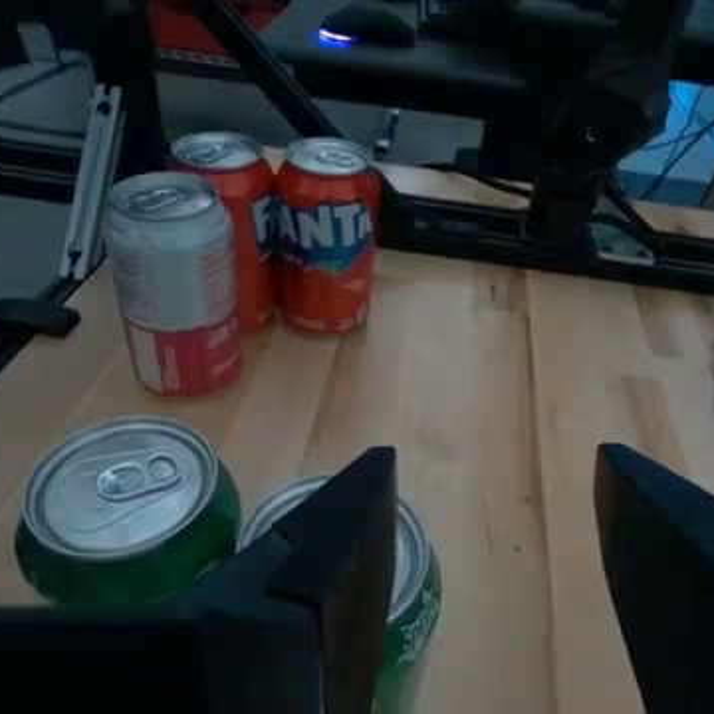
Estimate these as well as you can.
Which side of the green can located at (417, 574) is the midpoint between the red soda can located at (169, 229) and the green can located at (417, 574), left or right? Left.
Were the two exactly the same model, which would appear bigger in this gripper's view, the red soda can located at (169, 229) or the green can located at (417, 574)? The green can.
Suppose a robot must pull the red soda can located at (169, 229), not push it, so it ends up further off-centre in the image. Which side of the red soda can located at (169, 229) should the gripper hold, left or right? Left.
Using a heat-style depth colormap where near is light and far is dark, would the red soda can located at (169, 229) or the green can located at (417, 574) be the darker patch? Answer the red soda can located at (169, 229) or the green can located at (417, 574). The red soda can.
